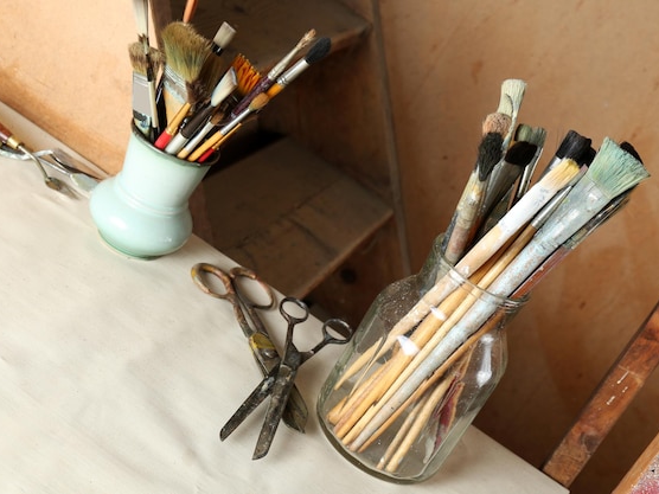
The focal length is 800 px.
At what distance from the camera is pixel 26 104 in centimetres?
110

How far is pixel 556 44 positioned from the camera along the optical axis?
4.58 feet

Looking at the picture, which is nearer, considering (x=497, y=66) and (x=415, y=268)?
(x=497, y=66)

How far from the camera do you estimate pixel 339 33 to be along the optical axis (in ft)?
4.43

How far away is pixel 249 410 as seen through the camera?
80cm

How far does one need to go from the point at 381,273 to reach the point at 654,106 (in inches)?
24.9

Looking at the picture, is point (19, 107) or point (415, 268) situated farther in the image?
point (415, 268)

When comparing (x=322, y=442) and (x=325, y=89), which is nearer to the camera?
(x=322, y=442)

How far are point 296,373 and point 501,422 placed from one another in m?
0.97

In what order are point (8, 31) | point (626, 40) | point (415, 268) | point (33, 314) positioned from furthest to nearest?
point (415, 268) > point (626, 40) > point (8, 31) > point (33, 314)

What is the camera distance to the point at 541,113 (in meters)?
1.46

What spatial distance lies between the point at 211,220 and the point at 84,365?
0.61 metres

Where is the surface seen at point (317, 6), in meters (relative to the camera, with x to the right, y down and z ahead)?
(-0.02, -0.42, 1.40)

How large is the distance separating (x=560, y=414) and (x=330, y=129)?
75cm

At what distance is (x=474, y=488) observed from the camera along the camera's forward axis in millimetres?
873

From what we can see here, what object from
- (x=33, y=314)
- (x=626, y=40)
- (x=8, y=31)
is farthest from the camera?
(x=626, y=40)

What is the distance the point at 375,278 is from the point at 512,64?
0.53 meters

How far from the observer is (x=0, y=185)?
0.96 m

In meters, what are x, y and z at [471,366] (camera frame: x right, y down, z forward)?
(0.14, 0.12, 0.77)

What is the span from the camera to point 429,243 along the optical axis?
5.53ft

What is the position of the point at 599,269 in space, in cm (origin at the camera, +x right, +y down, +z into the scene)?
(51, 4, 151)

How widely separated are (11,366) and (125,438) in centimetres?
13

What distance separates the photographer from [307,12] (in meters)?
1.36
